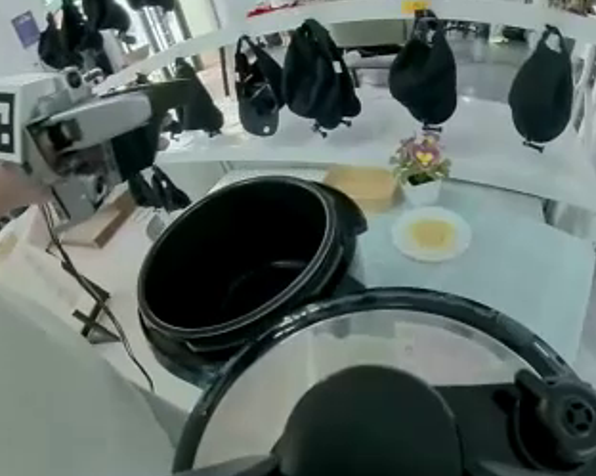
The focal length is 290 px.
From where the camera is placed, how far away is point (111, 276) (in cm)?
203.6

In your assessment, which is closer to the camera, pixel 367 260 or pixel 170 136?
pixel 367 260

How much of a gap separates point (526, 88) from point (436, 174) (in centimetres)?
30.5

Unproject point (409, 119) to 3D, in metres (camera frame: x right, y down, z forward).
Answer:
(0.363, -0.429, 0.968)

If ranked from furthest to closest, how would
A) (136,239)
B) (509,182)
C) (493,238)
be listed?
1. (136,239)
2. (509,182)
3. (493,238)

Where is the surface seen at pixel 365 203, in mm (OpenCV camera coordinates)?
(139, -75, 609)

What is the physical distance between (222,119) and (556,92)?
96.7cm

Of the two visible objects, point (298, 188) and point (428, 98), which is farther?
point (428, 98)

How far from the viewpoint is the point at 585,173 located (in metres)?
0.616

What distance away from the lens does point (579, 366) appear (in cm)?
71.8

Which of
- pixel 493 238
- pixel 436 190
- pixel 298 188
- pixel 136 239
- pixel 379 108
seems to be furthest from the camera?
pixel 136 239

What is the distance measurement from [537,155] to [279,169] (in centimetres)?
143.8

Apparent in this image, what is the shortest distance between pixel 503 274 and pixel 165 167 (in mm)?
1434

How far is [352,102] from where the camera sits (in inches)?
30.01

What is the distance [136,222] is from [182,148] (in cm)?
154.0

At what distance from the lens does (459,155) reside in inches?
29.81

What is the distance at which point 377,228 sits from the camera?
577 mm

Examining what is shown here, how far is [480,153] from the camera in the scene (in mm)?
749

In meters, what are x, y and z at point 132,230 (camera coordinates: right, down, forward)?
(-1.361, -0.112, 2.408)

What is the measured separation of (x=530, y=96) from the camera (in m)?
0.497

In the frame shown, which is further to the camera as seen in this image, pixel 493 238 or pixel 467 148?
pixel 467 148

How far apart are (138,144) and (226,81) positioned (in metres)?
2.679

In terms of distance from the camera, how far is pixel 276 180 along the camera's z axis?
36.9 cm
